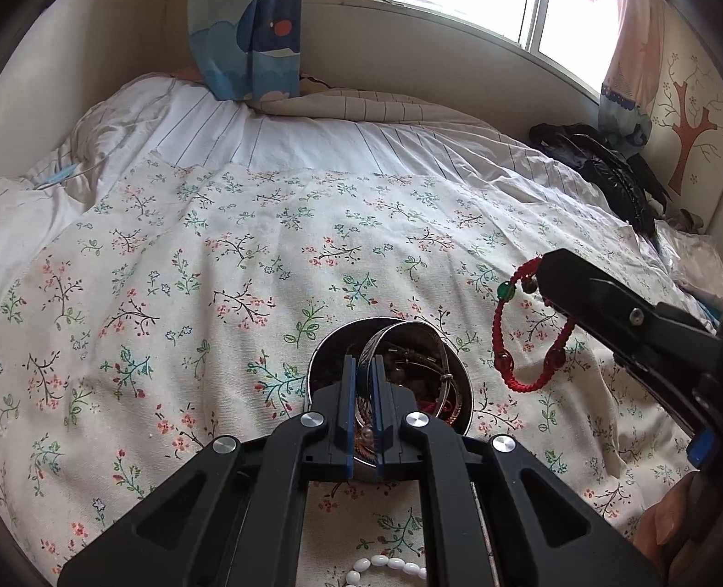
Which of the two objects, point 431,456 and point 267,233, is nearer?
point 431,456

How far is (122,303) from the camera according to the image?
0.568ft

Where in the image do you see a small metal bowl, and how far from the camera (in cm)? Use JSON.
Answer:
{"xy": [325, 357], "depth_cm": 16.1}

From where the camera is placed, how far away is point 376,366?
109 mm

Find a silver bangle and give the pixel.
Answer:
(385, 336)

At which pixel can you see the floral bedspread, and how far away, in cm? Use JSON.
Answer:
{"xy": [225, 270], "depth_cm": 24.0}

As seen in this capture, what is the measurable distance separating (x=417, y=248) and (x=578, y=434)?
9.98 inches

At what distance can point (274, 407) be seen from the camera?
0.543 feet

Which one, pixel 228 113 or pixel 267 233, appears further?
pixel 228 113

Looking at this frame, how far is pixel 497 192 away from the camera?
488mm

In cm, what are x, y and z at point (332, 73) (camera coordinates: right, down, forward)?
(-9.3, -72.4, 72.1)

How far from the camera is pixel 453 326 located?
244mm

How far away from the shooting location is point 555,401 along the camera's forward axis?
0.19m

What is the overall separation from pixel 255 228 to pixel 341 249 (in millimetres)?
105

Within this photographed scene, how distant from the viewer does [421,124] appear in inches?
26.65

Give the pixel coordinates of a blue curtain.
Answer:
(247, 45)

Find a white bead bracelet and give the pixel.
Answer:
(384, 560)

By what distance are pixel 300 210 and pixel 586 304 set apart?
0.31 meters

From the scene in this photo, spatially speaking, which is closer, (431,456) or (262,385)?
(431,456)

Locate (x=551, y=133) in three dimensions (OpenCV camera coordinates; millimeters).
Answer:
(712, -598, 752)

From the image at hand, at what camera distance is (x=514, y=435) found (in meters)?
0.17

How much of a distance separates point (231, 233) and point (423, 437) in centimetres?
29.6

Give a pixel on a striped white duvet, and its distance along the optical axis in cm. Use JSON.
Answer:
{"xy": [316, 141], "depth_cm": 53.4}
